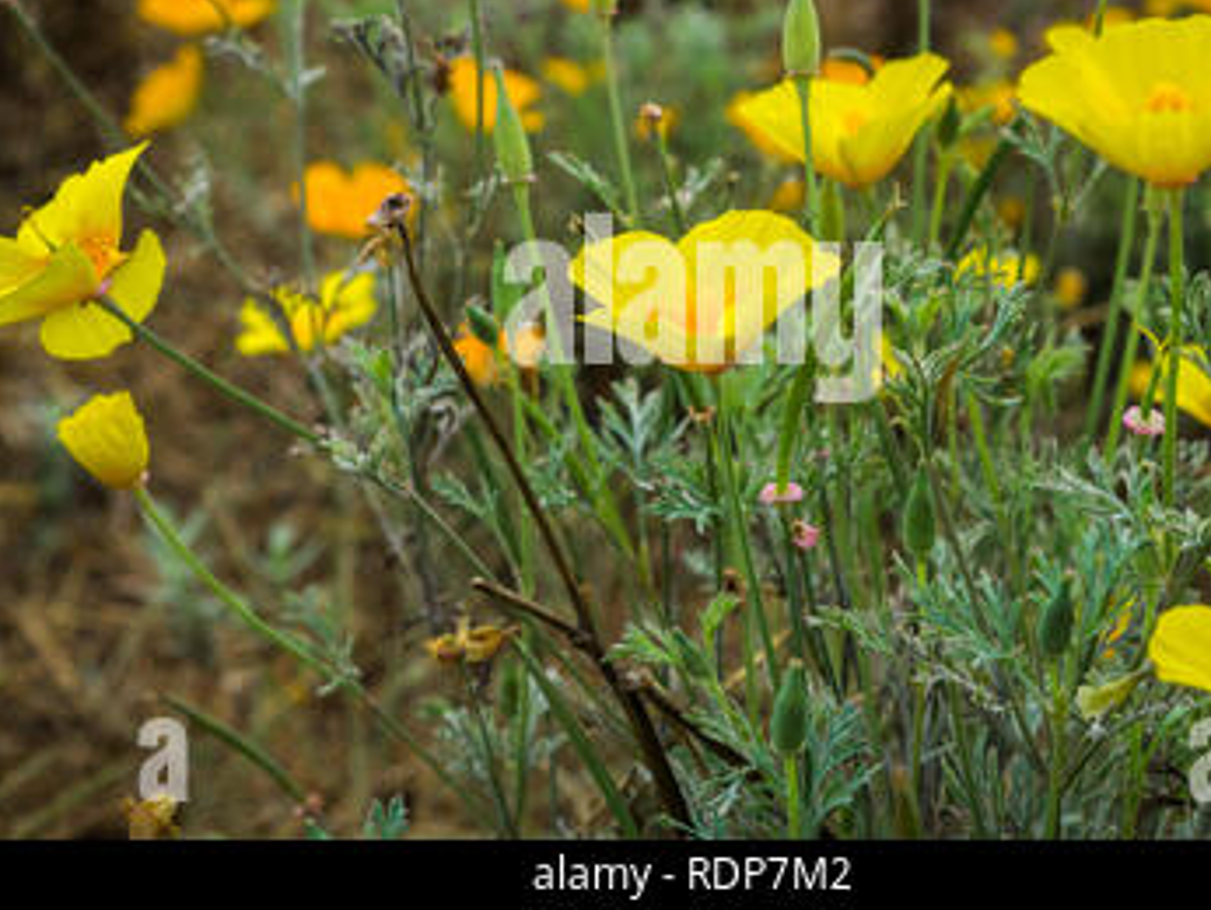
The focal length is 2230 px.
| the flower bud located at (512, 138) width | 0.6cm |
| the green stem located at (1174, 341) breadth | 0.2cm |
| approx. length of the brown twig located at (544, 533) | 13.2cm |
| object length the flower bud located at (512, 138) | 2.1cm |
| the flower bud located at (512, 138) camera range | 41.8cm |
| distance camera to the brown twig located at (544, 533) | 41.3cm |
